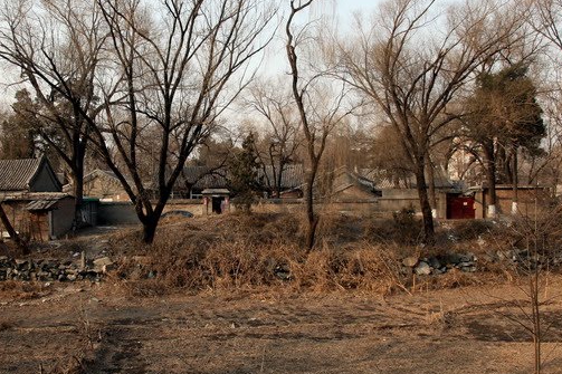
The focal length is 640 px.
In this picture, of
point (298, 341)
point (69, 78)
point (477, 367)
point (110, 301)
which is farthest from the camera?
point (69, 78)

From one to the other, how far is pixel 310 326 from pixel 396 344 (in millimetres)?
2749

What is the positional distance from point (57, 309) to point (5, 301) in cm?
245

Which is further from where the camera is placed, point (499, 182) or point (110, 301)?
point (499, 182)

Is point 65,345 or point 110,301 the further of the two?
point 110,301

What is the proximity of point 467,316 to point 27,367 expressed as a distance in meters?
11.0

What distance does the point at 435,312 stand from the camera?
55.3 ft

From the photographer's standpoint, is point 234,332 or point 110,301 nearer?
point 234,332

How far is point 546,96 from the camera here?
25247 millimetres

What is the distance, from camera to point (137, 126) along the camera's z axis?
2657cm

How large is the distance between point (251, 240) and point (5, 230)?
10.6 m

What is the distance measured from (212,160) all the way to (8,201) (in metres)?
30.1

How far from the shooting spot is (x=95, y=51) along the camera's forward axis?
2395 centimetres

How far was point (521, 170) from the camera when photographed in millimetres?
55585

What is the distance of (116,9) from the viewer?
22.7 meters

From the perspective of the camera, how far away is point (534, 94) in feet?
88.0

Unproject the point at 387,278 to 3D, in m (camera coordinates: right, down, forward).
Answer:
(3.42, 2.98, 20.89)

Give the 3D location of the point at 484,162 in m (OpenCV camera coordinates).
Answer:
(11.19, -1.34, 36.23)

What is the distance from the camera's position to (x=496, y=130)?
2877 cm

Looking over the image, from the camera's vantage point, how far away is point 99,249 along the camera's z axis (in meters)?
24.7

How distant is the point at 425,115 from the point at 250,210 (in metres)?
8.87

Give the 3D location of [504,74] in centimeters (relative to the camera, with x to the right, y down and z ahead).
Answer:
(1048, -531, 3108)

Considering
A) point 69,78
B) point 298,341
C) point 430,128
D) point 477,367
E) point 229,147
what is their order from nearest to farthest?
point 477,367
point 298,341
point 69,78
point 430,128
point 229,147
